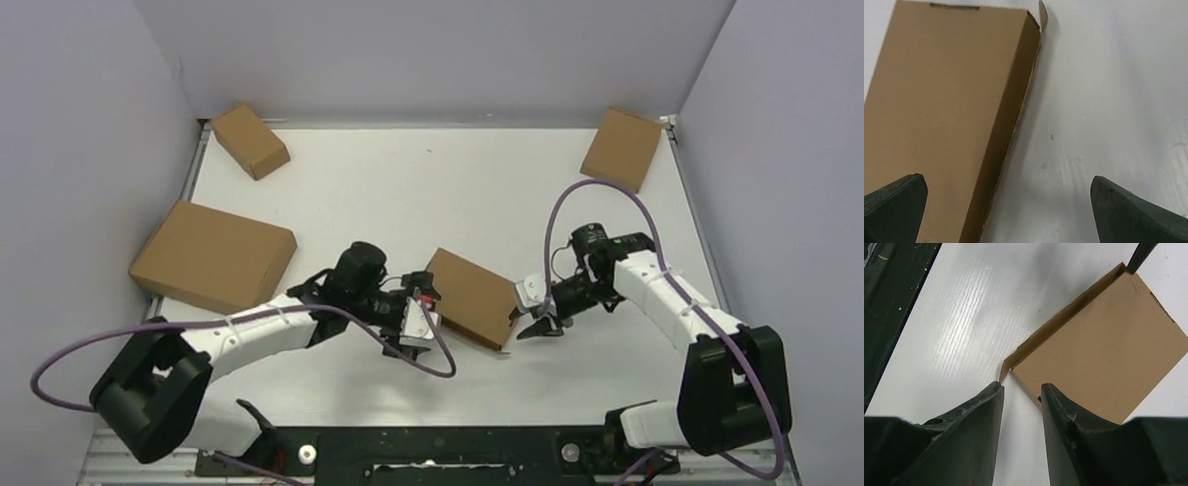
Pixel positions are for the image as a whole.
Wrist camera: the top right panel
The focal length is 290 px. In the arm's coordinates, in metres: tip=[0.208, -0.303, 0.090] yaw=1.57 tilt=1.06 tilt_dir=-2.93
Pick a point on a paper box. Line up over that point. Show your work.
Paper box: at (942, 115)
Where the gripper would land: (1045, 181)
Offset right in the picture ≈ -0.072 m
Offset up in the picture ≈ 0.049 m
Picture right, in the arm's axes = (cos(yaw), sin(yaw)) = (cos(1.57), sin(1.57)) = (0.001, 1.000)
Picture up, in the arm's axes = (-sin(yaw), cos(yaw)) = (-1.000, 0.001)
Move = offset right × picture right + offset up × picture up = -0.072 × (0.001, 1.000) + 0.049 × (-1.000, 0.001) = (-0.049, -0.072) m
Goal = tip + move = (0.208, -0.303) + (-0.049, -0.072) = (0.159, -0.375) m
Distance to move = √((-0.049)² + (-0.072)²) = 0.087 m
Lined up before the move (within 0.02 m)? 0.087 ≥ 0.02, so no
